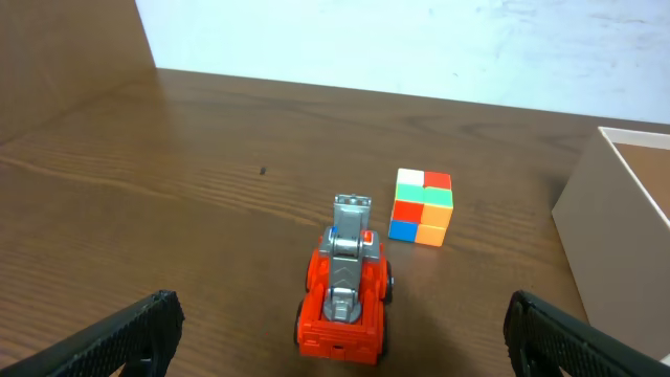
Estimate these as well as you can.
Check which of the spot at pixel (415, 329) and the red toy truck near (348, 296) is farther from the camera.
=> The spot at pixel (415, 329) is further.
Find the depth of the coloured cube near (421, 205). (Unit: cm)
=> Estimated at 29.2 cm.
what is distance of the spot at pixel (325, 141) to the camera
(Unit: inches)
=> It's about 18.3 in away.
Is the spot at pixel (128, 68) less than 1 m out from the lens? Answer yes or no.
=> yes
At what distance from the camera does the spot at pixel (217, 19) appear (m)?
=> I'd estimate 0.602 m.
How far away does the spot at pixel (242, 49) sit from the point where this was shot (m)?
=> 0.623 m or so.
